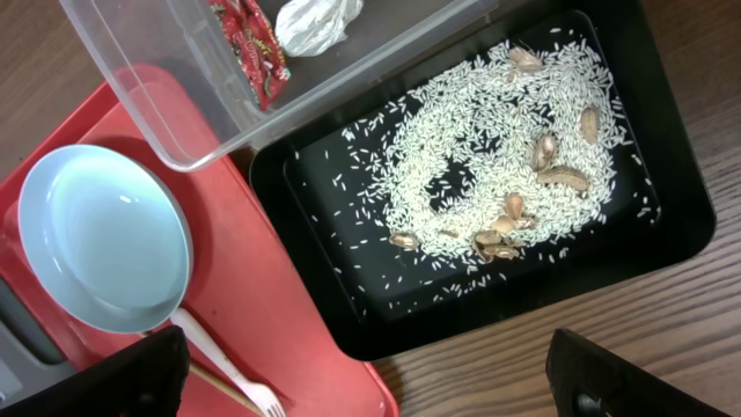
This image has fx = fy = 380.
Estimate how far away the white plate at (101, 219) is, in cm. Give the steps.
Physical span: about 18.1 cm
Edges: (33, 166), (174, 307)
Span in pixels = sqrt((174 - 33)^2 + (307 - 166)^2) = 199 px
Distance from the camera = focal length * physical span / span in pixels = 380 * 18.1 / 199 = 34.6 cm
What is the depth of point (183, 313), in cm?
36.3
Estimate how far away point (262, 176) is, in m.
0.291
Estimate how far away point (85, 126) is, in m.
0.338
